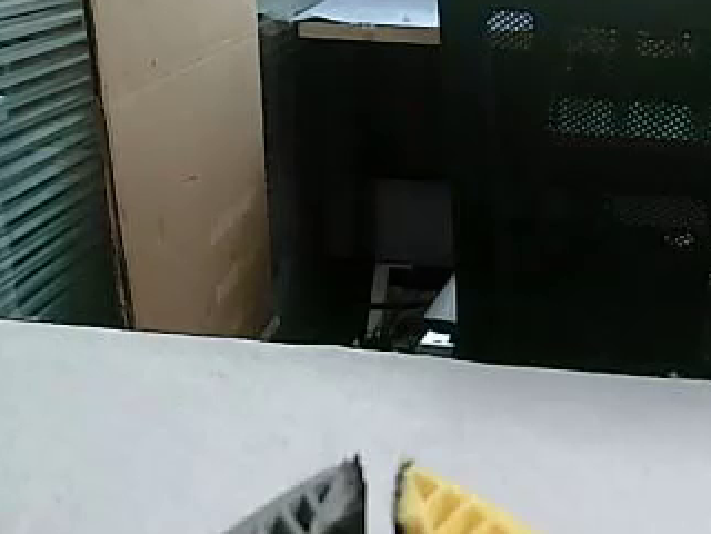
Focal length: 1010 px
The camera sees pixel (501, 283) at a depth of 69.9 cm.
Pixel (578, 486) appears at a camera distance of 38.3 cm.
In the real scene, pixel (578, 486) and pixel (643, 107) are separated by 31.6 cm, point to point.
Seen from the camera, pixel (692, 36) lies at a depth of 59.6 cm.
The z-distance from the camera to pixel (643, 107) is 62.1 cm.
